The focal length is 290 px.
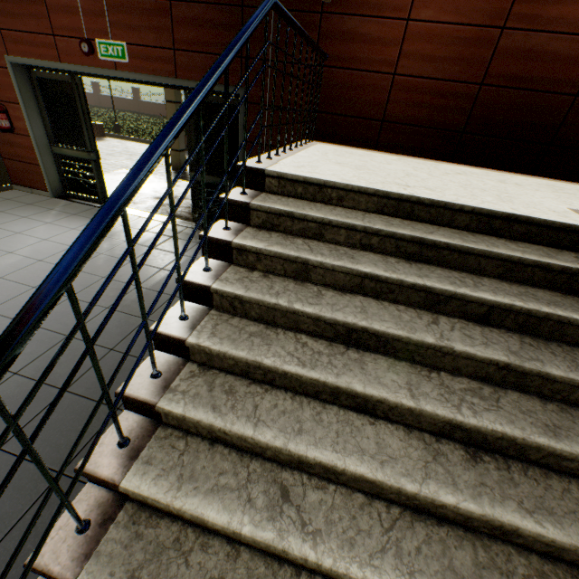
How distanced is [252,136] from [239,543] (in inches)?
180

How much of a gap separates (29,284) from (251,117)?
3.62m

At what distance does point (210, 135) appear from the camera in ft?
15.5

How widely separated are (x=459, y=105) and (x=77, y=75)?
5843 millimetres

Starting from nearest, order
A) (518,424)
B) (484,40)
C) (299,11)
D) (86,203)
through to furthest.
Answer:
1. (518,424)
2. (484,40)
3. (299,11)
4. (86,203)

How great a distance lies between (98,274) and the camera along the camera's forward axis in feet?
12.5

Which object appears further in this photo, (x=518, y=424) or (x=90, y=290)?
(x=90, y=290)

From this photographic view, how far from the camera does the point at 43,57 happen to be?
4535mm

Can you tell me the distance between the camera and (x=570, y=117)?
3336 millimetres

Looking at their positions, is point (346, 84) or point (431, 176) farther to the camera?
point (346, 84)

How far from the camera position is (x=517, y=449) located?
1368mm

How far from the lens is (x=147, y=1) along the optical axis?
12.5 feet

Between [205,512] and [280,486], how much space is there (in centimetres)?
33

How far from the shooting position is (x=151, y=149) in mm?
1122

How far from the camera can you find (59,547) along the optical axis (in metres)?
1.21

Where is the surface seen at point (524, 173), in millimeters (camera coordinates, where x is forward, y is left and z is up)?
(3707, -3006, 1489)

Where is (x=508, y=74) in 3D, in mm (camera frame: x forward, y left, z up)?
(3291, -2494, 2443)

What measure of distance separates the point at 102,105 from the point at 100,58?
33.2 m

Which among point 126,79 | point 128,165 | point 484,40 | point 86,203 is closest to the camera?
point 484,40

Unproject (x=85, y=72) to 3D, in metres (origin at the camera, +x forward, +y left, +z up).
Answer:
(4.47, 3.15, 3.34)

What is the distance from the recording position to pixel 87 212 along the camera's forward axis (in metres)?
5.48

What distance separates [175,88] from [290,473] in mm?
5358

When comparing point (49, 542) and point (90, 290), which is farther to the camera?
point (90, 290)
